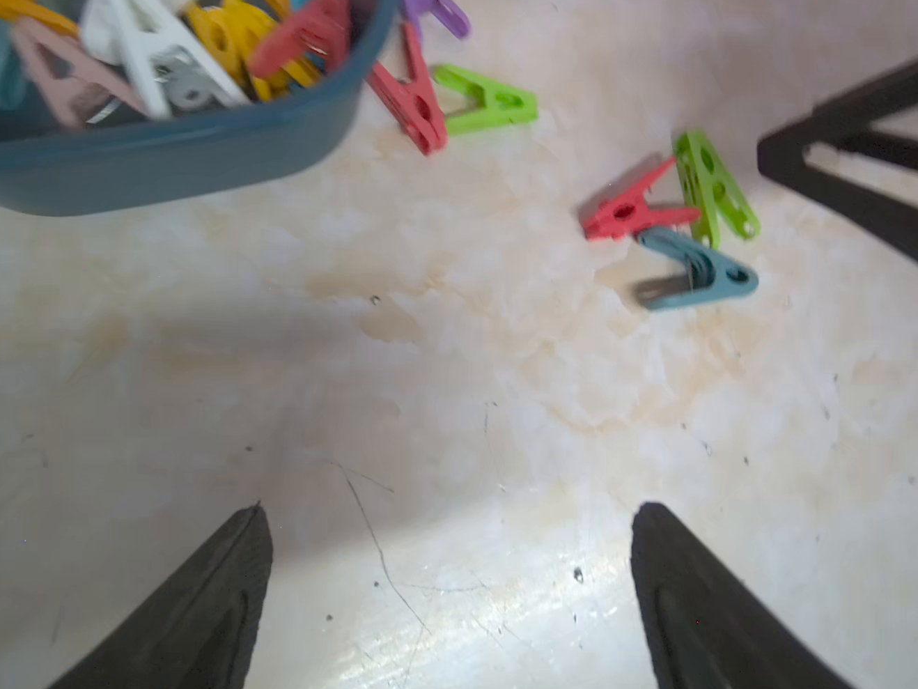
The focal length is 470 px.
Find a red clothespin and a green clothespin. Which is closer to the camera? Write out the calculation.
Red clothespin: pixel (408, 99), depth ≈ 19.4 cm
Green clothespin: pixel (710, 189), depth ≈ 22.1 cm
Comparison: 19.4 < 22.1
Closer: red clothespin
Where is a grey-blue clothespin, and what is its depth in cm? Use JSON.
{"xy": [724, 279], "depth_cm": 20.6}
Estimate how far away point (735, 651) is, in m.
0.063
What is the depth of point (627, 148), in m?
0.228
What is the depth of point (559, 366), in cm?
19.6
